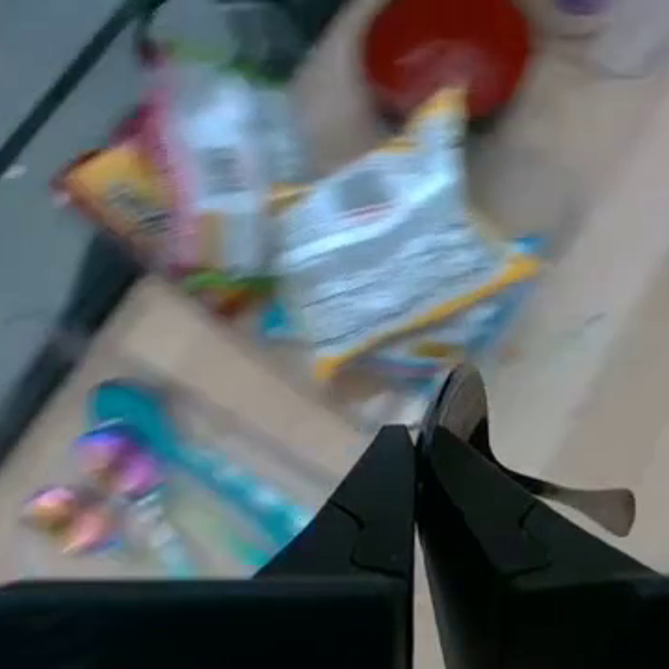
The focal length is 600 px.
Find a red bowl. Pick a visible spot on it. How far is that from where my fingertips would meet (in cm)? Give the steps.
Where the fingertips would meet: at (406, 446), depth ≈ 11.0 cm
Red bowl: at (443, 43), depth ≈ 40.5 cm
Ahead = object depth - fingertip depth = 40.5 - 11.0 = 29.5 cm
Right of the fingertips ≈ 5.3 cm
Down from the fingertips ≈ -22.0 cm
Total distance = √(ahead² + right² + down²) = √(29.5² + 5.3² + (-22.0)²) = 37.2 cm
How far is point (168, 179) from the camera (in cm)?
31.6
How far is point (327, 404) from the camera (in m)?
0.381
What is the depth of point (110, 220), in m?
0.329
